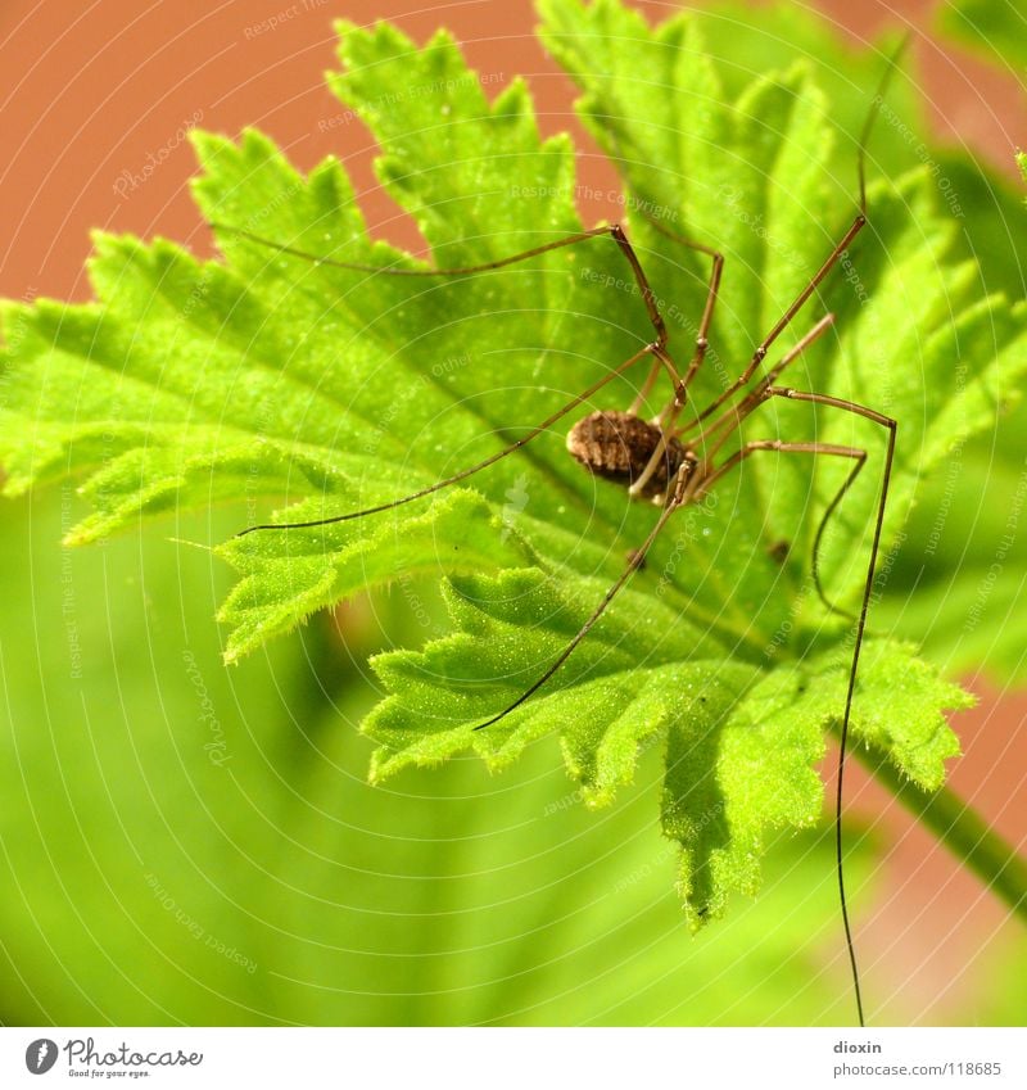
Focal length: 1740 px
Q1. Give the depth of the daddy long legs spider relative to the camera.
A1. ~2.8 in

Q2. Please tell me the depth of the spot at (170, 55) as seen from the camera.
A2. ~3.2 in

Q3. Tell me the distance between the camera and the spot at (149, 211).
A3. ~3.1 in

